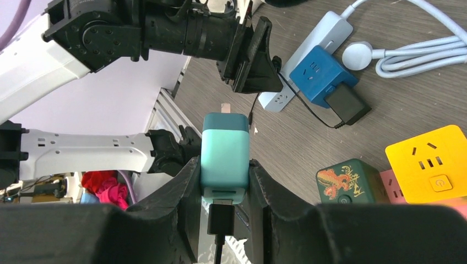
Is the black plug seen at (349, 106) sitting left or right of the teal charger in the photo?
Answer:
Right.
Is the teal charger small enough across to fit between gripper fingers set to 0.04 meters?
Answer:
Yep.
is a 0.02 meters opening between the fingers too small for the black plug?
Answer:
Yep.
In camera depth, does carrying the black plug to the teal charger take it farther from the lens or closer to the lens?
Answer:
Closer.
